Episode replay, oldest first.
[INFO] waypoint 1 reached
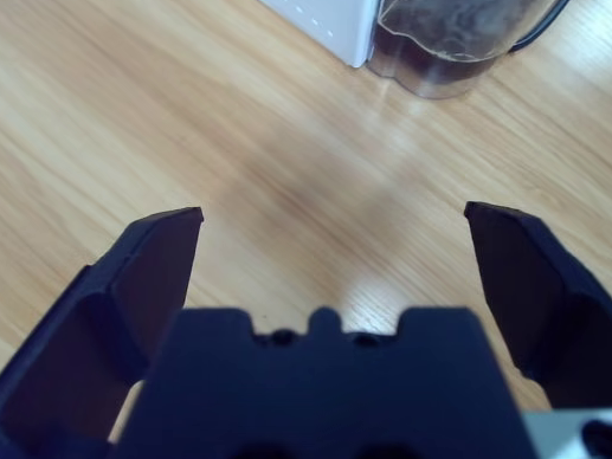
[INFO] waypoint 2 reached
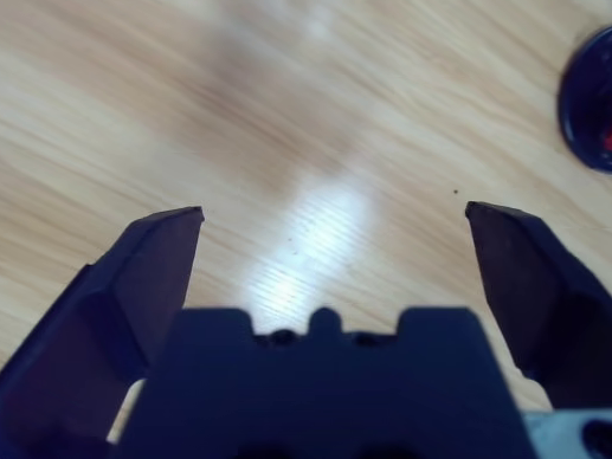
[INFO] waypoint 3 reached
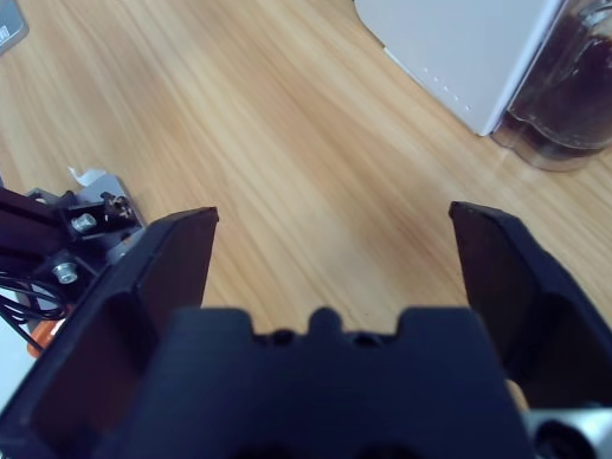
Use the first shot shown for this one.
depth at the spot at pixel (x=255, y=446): 1.6 in
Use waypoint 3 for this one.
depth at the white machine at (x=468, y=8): 7.9 in
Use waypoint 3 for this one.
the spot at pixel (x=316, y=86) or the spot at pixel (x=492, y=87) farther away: The spot at pixel (x=316, y=86)
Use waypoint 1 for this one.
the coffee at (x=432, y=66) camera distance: 7.5 in
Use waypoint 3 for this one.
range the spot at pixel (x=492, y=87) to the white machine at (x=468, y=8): 2.0 in
